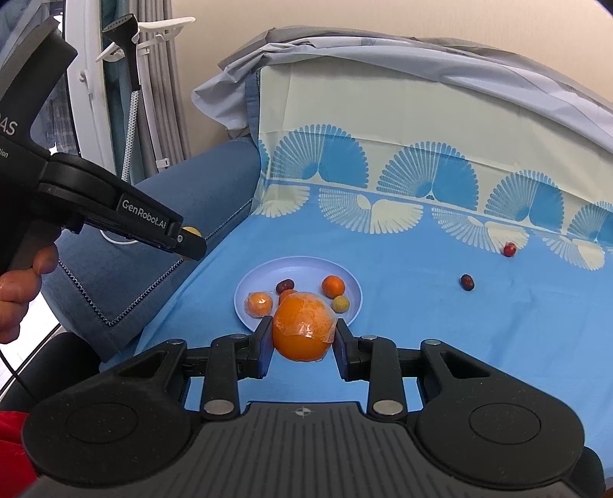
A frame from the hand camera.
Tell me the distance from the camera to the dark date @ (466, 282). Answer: ~45.1 cm
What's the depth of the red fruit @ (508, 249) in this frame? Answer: ~50.9 cm
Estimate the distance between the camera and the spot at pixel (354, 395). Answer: ~31.5 cm
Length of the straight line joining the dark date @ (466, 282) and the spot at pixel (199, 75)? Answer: ~113.5 cm
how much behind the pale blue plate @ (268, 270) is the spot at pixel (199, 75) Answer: ~40.5 cm
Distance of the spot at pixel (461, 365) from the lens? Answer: ~7.5 cm
